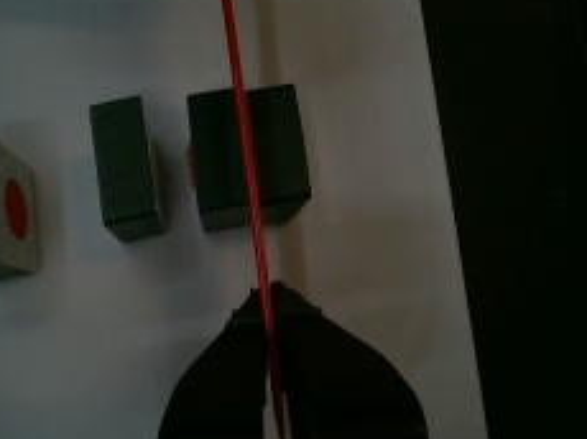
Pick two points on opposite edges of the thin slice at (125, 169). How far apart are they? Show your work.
Actual span ≈ 1.9 cm
Edge pixels: (98, 173), (156, 165)
Apparent span = √((156 − 98)² + (173 − 165)²) = 59 px
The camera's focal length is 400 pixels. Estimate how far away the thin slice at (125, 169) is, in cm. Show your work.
Distance = focal length × actual span / apparent span = 400 × 1.9 / 59 = 12.9 cm
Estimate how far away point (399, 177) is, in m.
0.17
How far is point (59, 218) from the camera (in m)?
0.16
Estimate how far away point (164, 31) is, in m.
0.18
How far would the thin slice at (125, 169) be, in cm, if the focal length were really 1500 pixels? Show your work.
Distance = focal length × actual span / apparent span = 1500 × 1.9 / 59 = 48.3 cm
